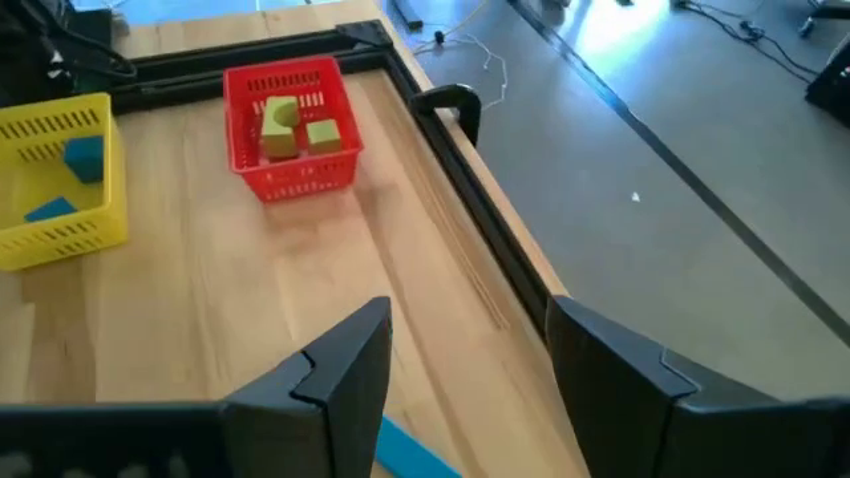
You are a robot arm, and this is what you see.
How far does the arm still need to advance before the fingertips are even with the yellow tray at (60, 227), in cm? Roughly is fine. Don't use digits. twenty-one centimetres
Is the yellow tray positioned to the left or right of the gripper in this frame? left
